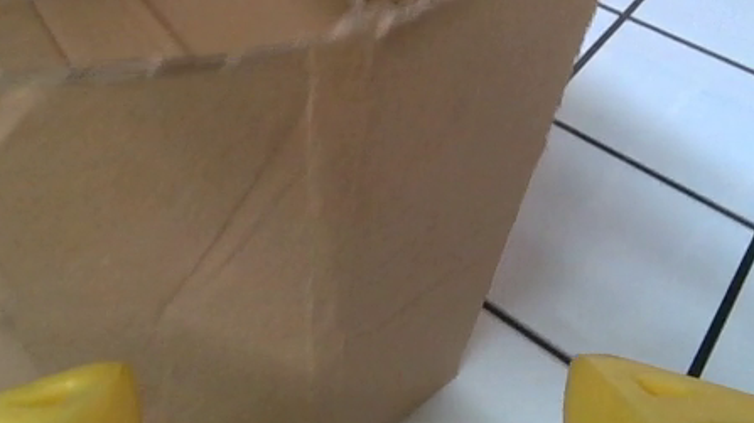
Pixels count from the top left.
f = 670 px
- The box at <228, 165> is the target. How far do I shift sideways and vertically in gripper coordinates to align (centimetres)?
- left by 1.6 centimetres and up by 3.1 centimetres
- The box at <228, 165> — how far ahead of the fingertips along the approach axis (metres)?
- 0.010 metres
